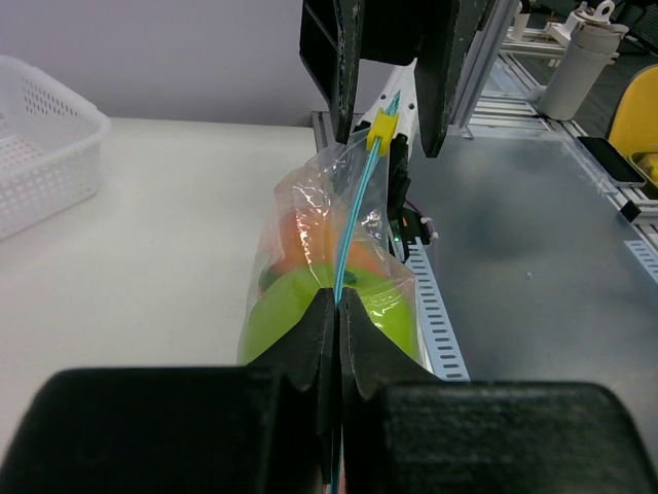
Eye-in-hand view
| pixel [42, 143] depth | 584 millimeters. |
| deeper object, pixel [118, 301] vs pixel [296, 107] | Pixel [296, 107]. |
| d(pixel [559, 336], pixel [42, 143]) | 757 millimeters. |
| pixel [142, 74] depth | 663 millimeters. |
| depth at pixel [559, 336] | 485 millimeters. |
| distance pixel [296, 107] to pixel [118, 301] | 462 millimeters. |
| closer to viewer pixel [431, 332] vs pixel [412, 204] | Pixel [431, 332]. |
